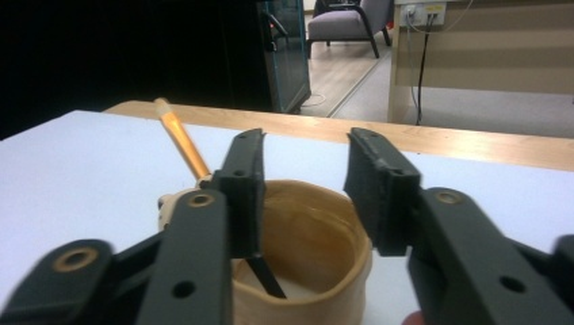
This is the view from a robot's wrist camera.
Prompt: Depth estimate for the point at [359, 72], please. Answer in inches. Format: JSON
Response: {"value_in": 107.7}

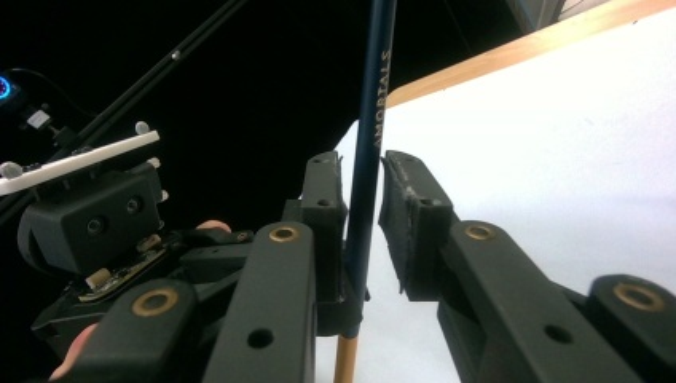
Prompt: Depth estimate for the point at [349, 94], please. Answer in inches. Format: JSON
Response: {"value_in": 57.6}

